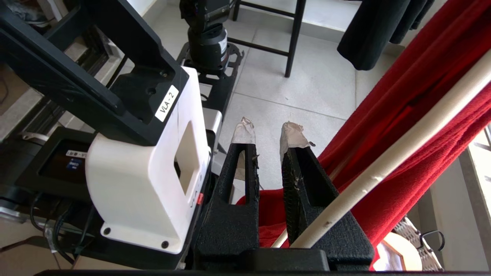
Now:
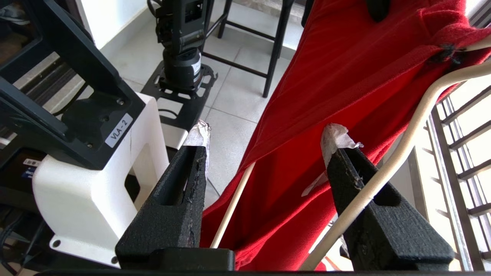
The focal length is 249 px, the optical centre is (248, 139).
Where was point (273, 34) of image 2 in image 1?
[292, 10]
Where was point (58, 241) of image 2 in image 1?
[108, 229]
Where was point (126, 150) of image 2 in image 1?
[174, 125]
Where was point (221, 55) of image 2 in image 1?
[238, 37]
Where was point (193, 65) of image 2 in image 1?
[220, 42]
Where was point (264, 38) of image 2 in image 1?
[282, 16]
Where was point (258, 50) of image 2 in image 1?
[276, 29]
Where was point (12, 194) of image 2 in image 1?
[60, 185]
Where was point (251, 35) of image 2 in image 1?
[267, 14]
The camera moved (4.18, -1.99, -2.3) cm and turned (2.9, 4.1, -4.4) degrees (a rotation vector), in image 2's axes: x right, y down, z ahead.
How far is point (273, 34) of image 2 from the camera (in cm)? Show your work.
In image 1: (292, 10)
Lens distortion: small
Without the rotation = (292, 10) rotated by (-2.9, -4.1, 4.4) degrees = (282, 30)
Disparity in x = 282 - 273 = 9 px, too small to triangulate
Depth ≈ 157.2 cm
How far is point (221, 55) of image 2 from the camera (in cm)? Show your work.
In image 1: (238, 37)
Lens distortion: small
Without the rotation = (238, 37) rotated by (-2.9, -4.1, 4.4) degrees = (228, 50)
Disparity in x = 228 - 221 = 7 px, too small to triangulate
Depth ≈ 152.9 cm
